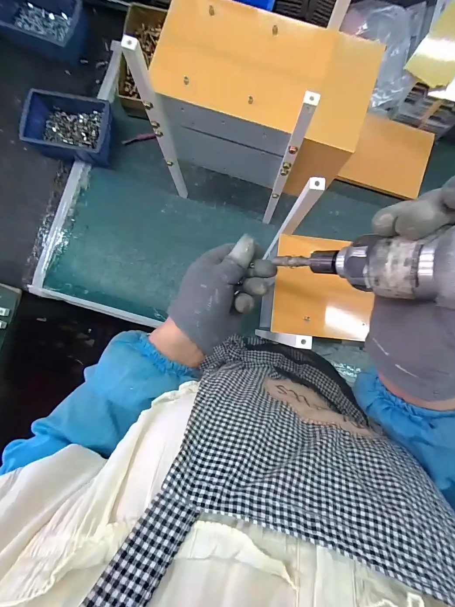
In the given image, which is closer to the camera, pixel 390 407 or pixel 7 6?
pixel 390 407

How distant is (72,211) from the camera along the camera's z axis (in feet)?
1.73

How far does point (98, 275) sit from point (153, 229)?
13.0cm

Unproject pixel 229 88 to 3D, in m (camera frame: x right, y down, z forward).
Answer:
(0.002, -0.222, 0.291)

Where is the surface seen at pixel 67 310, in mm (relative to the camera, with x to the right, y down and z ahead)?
(-555, 25, 975)

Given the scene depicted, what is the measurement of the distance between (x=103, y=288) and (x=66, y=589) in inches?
17.58

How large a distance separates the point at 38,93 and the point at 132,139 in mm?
173

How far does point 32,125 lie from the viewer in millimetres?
515

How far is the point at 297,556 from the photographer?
0.482 ft

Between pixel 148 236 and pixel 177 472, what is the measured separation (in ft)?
1.44

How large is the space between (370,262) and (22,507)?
26.2 centimetres

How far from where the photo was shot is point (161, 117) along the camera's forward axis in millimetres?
321

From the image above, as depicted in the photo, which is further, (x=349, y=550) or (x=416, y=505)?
(x=416, y=505)

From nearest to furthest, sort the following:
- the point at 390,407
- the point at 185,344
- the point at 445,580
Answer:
1. the point at 445,580
2. the point at 390,407
3. the point at 185,344

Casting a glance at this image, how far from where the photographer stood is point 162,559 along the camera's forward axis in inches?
5.25

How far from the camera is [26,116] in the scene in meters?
0.51

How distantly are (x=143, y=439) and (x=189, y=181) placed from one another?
459 millimetres

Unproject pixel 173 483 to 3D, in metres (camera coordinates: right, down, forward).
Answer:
(-0.030, 0.101, 0.157)

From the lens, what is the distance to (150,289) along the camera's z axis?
0.51 meters

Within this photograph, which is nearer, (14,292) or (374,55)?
(374,55)

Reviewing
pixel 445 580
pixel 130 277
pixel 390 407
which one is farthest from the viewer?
pixel 130 277

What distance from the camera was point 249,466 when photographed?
0.590 ft

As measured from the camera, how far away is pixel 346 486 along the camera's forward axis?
17.9 centimetres
